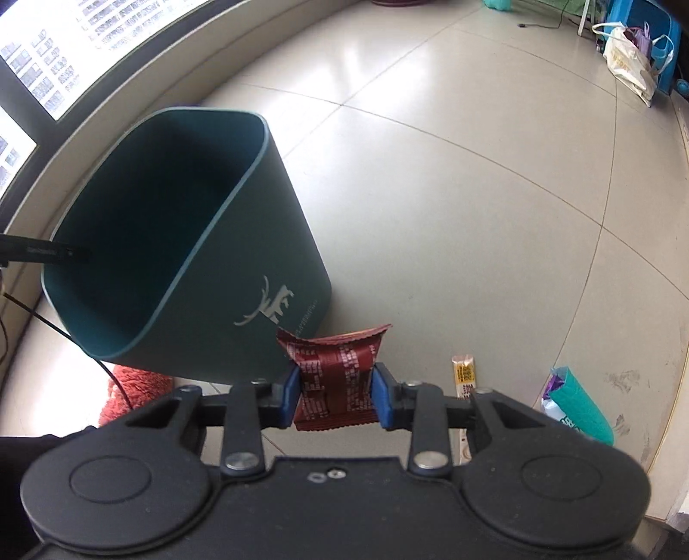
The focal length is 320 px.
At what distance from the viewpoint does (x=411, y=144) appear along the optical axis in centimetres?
56.2

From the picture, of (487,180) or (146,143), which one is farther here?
(487,180)

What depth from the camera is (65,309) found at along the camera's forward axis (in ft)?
0.691

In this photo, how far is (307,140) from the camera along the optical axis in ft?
2.012

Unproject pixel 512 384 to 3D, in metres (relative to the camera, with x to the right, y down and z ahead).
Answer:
(0.233, 0.123, 0.384)

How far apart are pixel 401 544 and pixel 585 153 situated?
765 millimetres

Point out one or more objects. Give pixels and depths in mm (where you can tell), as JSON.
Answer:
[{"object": "yellow-white wrapper", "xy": [464, 373], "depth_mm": 399}, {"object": "red fluffy slipper", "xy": [134, 388]}, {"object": "teal-purple packet", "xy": [577, 403], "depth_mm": 310}, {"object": "dark red snack wrapper", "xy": [336, 371], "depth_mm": 127}]

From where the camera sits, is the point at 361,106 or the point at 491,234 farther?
the point at 361,106

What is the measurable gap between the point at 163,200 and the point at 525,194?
22.20 inches

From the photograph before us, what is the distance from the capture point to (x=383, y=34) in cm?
76.7

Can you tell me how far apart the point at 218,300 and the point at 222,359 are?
68 millimetres

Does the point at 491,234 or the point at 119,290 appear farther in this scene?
the point at 491,234

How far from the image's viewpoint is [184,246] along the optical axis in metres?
0.407

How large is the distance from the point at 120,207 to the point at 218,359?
0.227m

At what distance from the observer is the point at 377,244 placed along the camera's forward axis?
0.495 meters

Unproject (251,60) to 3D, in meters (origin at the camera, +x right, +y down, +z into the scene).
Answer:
(-0.296, -0.766, 0.828)

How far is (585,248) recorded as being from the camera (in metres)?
0.427

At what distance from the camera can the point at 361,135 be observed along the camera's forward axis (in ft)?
1.945
